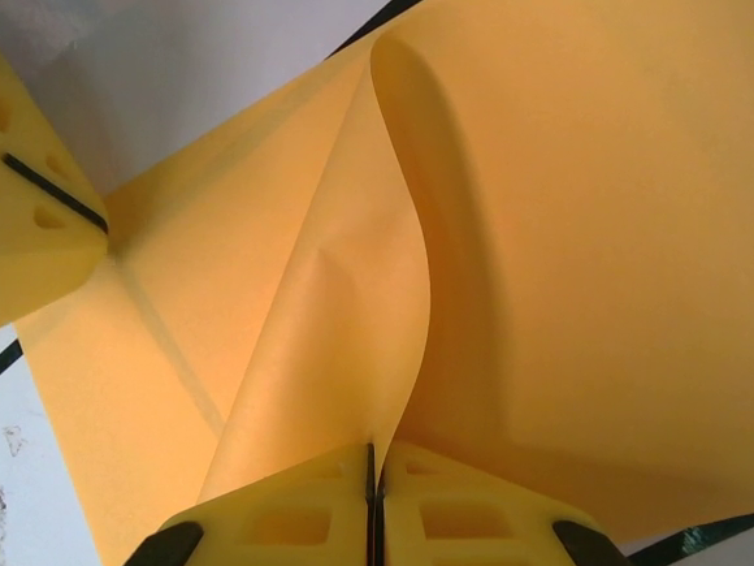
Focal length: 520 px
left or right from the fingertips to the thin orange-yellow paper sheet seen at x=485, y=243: right
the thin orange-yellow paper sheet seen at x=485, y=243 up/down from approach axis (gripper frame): up 39 mm
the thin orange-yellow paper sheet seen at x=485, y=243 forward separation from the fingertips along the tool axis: 13 mm
